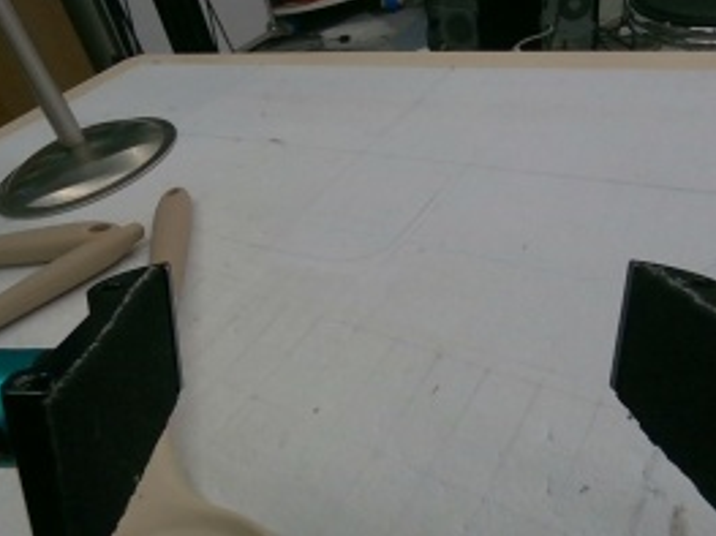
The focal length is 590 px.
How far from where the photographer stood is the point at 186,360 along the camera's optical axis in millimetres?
254

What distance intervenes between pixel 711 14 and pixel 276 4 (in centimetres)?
229.6

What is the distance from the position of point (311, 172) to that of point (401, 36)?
93.64 inches

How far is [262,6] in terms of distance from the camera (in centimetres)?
260.4

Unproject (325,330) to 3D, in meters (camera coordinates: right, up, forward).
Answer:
(-0.014, -0.027, 0.251)

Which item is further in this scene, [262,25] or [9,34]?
[262,25]

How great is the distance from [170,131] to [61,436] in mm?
428

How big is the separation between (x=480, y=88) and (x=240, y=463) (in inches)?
11.79

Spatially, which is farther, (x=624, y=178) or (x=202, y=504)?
(x=624, y=178)

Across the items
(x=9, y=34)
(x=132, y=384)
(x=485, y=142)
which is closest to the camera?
(x=132, y=384)

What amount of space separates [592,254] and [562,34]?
1.626m

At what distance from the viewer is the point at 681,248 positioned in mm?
244

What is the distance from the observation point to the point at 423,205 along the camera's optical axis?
308 millimetres

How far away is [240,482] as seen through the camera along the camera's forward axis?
0.200 metres

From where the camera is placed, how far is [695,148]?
11.70 inches

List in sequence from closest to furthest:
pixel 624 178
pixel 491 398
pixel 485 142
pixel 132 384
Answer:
1. pixel 132 384
2. pixel 491 398
3. pixel 624 178
4. pixel 485 142

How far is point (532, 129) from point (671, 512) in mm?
234

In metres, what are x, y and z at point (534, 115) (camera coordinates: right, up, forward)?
(0.105, 0.091, 0.357)

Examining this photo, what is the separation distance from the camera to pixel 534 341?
0.222 m

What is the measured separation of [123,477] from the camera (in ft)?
0.253

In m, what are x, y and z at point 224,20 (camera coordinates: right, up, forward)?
(-0.546, 1.013, 2.399)

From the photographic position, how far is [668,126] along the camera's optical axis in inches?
12.47

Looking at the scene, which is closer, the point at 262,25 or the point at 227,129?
the point at 227,129
